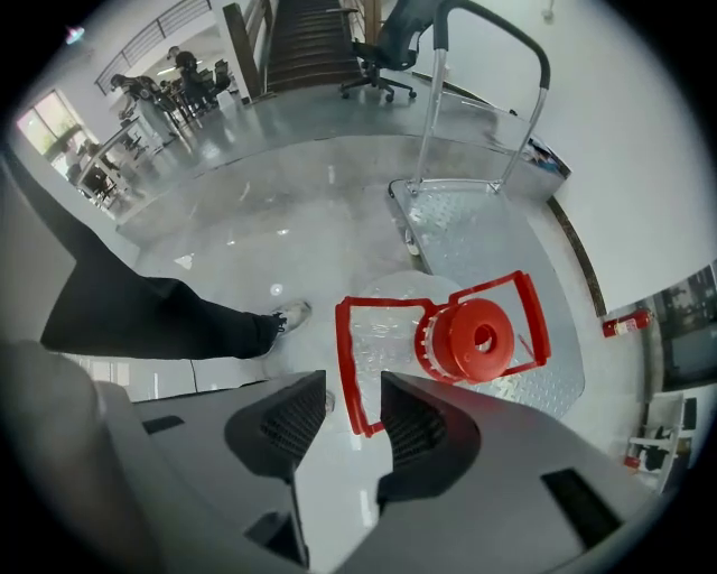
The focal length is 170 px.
closer to camera: pixel column 403, row 200 or pixel column 223, row 195? pixel column 403, row 200
Determine whether pixel column 242, row 192 is positioned at a distance of less than 30cm from the camera. True or false? false
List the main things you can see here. A gripper, a red-capped clear container, a platform trolley, a person's leg, an office chair, stairs and a red fire extinguisher or similar red cylinder are in view.
Could you estimate how far the point at column 295, row 316 is from the camera? Answer in cm. 58.7
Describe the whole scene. A gripper is held over a clear plastic container with a red cap and red handles, near a metal platform trolley. Someone's leg in dark trousers is on the left, on a shiny pale floor. Farther back there are stairs, an office chair and some people in a bright indoor space.
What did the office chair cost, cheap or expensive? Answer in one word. Unknown
